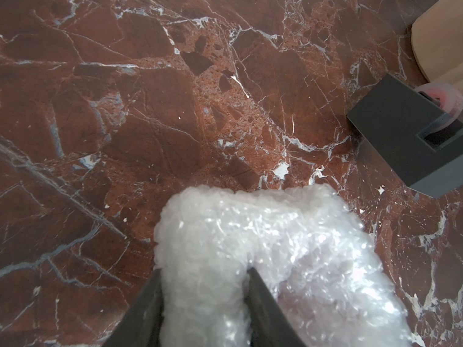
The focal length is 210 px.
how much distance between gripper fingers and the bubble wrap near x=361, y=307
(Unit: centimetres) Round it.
7
